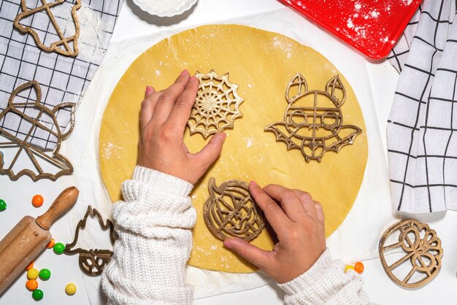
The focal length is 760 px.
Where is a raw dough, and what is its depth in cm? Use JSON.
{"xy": [248, 134], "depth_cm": 100.9}
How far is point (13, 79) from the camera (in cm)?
100.5
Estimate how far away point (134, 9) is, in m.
1.021
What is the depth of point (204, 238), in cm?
100.0
